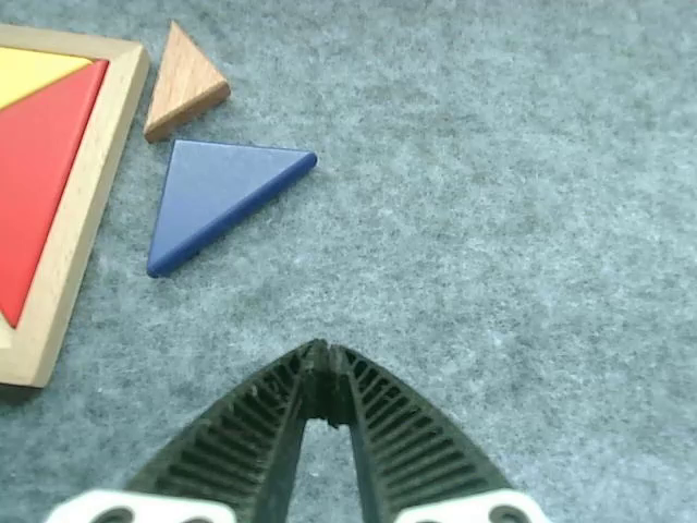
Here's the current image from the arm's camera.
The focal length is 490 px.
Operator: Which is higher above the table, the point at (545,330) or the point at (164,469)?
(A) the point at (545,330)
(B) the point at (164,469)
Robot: B
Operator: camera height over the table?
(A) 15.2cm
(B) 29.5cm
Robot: A
